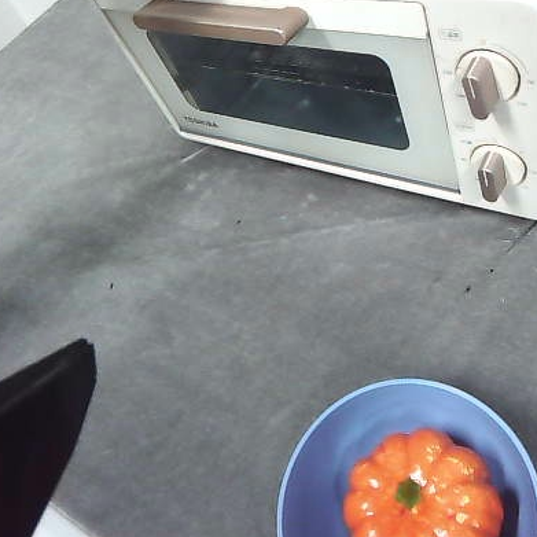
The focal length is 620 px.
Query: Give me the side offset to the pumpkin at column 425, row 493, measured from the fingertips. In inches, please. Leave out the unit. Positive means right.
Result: 2.0
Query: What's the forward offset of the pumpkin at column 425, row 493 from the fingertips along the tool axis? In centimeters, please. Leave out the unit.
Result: 13.6
